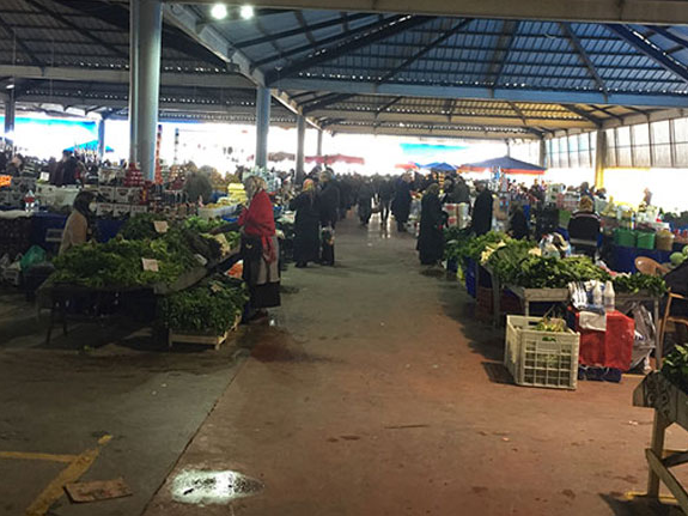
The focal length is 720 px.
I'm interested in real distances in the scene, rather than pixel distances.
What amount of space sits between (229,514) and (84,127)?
4350 centimetres

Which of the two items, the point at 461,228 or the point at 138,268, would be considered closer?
the point at 138,268

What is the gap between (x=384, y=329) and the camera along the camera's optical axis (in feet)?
28.8

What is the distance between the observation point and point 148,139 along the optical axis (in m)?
12.6

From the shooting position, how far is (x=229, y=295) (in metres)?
7.89

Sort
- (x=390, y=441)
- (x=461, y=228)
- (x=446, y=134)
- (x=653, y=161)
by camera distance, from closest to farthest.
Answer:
1. (x=390, y=441)
2. (x=461, y=228)
3. (x=653, y=161)
4. (x=446, y=134)

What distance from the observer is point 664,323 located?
759 centimetres

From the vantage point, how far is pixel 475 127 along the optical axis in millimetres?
39820

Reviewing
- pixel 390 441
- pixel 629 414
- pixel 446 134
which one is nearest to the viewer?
pixel 390 441

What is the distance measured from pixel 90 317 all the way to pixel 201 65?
16337 millimetres

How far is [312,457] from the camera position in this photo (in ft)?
15.3

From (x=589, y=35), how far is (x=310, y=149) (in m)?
32.9

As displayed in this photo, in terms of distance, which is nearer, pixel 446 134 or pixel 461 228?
pixel 461 228

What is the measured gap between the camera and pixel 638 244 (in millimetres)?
12313

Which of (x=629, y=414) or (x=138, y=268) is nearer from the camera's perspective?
(x=629, y=414)

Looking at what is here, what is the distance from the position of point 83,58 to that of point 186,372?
1784 cm

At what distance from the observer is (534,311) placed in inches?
333

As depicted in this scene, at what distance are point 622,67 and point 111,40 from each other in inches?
597

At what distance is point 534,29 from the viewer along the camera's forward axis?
2021 centimetres

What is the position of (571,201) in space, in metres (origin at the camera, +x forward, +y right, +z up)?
(16.45, 5.12, 1.27)

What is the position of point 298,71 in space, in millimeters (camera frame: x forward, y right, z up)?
(22453, -1417, 5808)

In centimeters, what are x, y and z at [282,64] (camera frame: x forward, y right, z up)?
(2249, -190, 604)

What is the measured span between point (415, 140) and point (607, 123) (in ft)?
69.8
